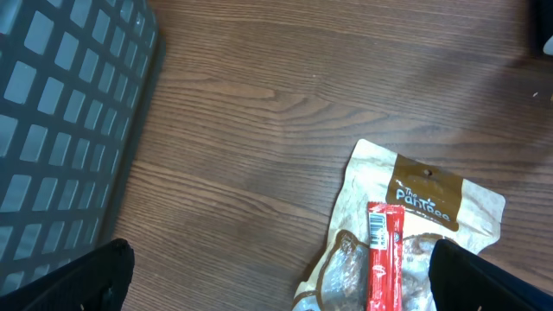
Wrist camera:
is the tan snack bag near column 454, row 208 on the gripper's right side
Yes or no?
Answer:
Yes
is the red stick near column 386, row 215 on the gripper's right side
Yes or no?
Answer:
Yes
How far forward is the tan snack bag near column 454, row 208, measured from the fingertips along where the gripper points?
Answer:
Around 15.1 cm
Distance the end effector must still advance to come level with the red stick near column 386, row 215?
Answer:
Around 13.9 cm
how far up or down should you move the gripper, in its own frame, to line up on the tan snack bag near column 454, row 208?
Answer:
Down by 9.3 cm
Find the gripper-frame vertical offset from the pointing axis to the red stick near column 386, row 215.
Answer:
Down by 9.2 cm
